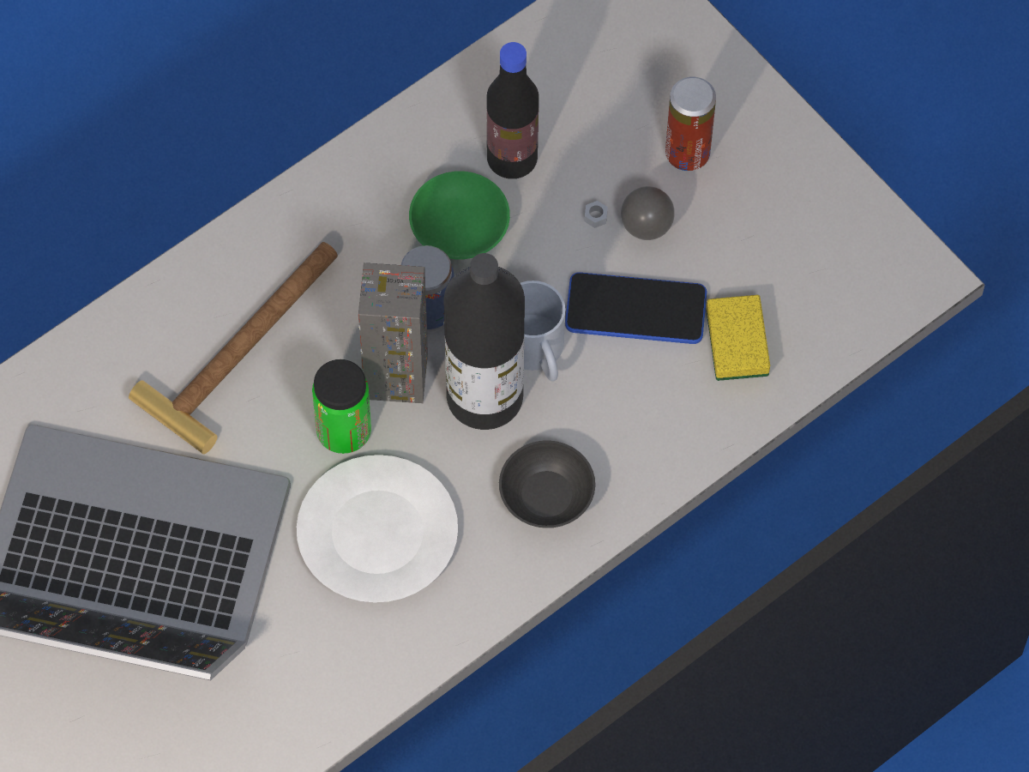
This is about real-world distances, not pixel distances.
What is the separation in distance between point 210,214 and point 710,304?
1.167 m

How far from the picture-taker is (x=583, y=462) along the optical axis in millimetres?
4035

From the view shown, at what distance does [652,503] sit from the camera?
4.043m

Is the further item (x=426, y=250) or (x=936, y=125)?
(x=936, y=125)

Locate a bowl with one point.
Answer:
[460,214]

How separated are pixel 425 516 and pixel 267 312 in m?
0.309

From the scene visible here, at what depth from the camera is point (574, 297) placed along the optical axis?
4.150 metres

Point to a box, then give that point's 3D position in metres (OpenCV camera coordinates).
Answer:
[394,331], at (-0.132, -0.060, 3.941)

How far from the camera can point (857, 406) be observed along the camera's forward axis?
4.952m

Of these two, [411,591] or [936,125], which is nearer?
[411,591]

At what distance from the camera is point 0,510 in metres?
4.023

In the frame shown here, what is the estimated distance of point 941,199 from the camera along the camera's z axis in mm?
5098

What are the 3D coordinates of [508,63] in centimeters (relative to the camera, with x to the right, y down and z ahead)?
(-0.7, -36.1, 403.0)

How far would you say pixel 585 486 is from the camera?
13.232ft

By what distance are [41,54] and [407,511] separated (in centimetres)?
143.6

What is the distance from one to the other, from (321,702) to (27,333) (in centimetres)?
123.4

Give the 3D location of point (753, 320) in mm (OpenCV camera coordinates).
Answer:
(274, -75, 4119)

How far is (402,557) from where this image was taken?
4.007 metres

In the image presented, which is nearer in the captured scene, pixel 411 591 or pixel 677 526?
pixel 411 591
